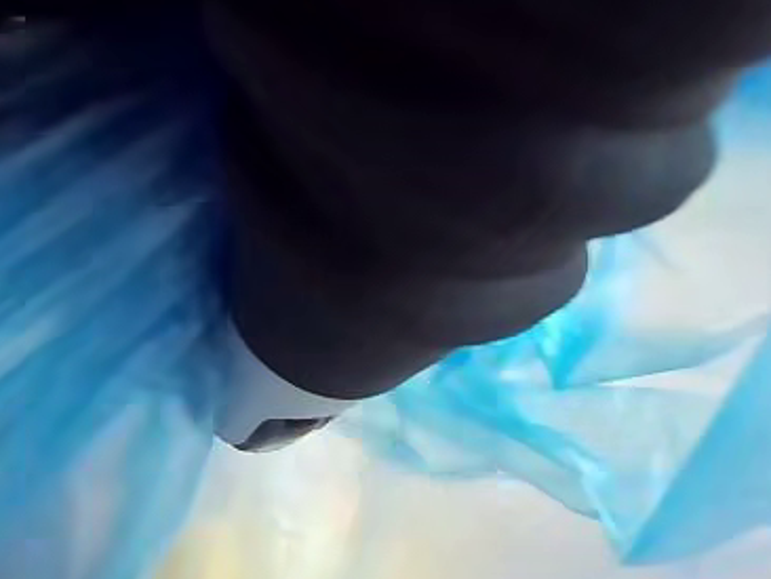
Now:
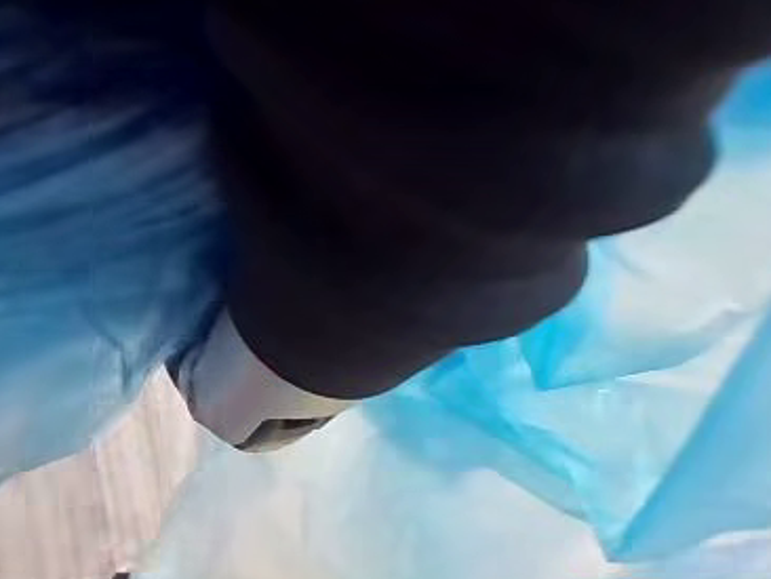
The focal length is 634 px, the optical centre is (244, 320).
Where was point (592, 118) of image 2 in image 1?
on the gripper
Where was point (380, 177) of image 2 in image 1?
on the gripper
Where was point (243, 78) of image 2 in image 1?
on the gripper
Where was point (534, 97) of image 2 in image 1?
on the gripper
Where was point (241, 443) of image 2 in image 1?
on the gripper
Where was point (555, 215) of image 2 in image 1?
on the gripper
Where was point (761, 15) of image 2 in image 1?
on the gripper
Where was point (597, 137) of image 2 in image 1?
on the gripper
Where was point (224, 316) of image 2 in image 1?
on the gripper
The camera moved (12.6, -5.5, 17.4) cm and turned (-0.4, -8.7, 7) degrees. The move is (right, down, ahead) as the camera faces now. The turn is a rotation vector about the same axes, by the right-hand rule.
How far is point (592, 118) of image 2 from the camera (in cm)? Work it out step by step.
Match in image 1: it moves with the camera, so can't triangulate
Depth ≈ 5.7 cm
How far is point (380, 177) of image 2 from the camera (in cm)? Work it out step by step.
Match in image 1: it moves with the camera, so can't triangulate
Depth ≈ 6.5 cm
